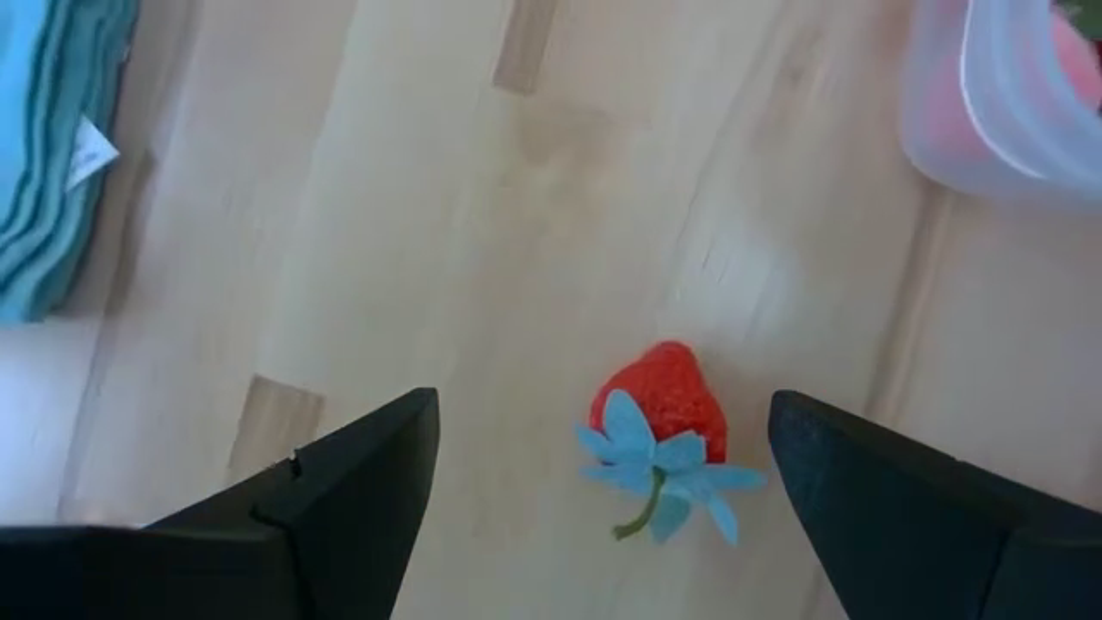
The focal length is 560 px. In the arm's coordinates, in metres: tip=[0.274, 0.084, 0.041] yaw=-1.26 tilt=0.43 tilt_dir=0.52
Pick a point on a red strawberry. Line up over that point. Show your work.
Red strawberry: pixel (660, 379)
Spot straight below the gripper: (608, 402)
Error right in the image ≈ 0.013 m
Error up in the image ≈ 0.005 m
Image right, in the arm's axes = (cos(yaw), sin(yaw)) = (cos(-1.26), sin(-1.26)) = (0.306, -0.952)
Image up, in the arm's axes = (-sin(yaw), cos(yaw)) = (0.952, 0.306)
Move = error right · image right + error up · image up = 0.013 · (0.306, -0.952) + 0.005 · (0.952, 0.306) = (0.009, -0.011) m
Target = tip + move = (0.274, 0.084) + (0.009, -0.011) = (0.283, 0.073) m
Length of the move = √(0.009² + (-0.011)²) = 0.014 m
Lined up before moving (within 0.02 m)? 0.014 < 0.02, so yes
